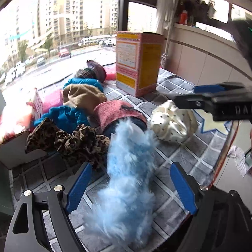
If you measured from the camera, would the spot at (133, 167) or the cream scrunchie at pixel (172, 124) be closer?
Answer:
The spot at (133, 167).
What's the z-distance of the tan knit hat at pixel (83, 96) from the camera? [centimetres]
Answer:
17.0 cm.
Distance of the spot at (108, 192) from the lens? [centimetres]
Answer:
9.7 cm.
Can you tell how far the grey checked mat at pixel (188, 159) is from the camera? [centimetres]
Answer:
15.9 cm.
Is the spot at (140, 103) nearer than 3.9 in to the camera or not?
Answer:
No.
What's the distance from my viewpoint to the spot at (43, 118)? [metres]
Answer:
0.149 m.
